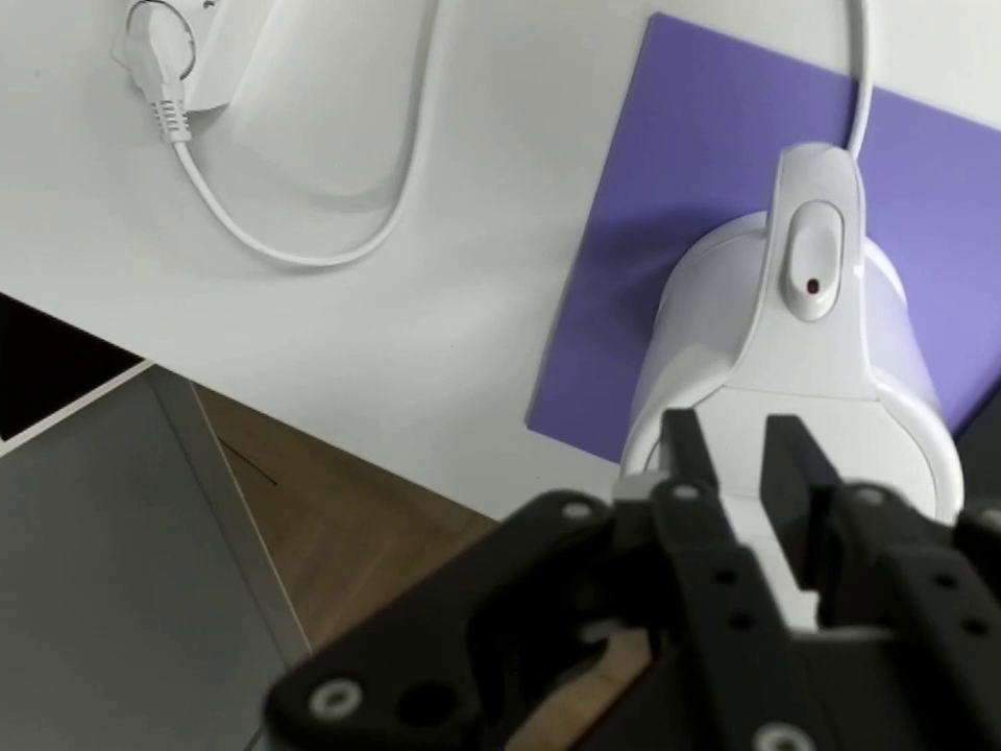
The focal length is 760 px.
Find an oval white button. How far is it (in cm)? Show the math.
Pixel: (814, 250)
Endpoints: (810, 320), (817, 202)
Size in the image = √((817 - 810)² + (320 - 202)²) = 118 px
Physical size ≈ 4.1 cm
Distance from the camera = focal length · physical size / size in the image = 760 · 4.1 / 118 = 26.4 cm
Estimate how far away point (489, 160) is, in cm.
42.5
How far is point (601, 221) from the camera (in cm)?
42.6
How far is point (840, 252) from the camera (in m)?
0.25
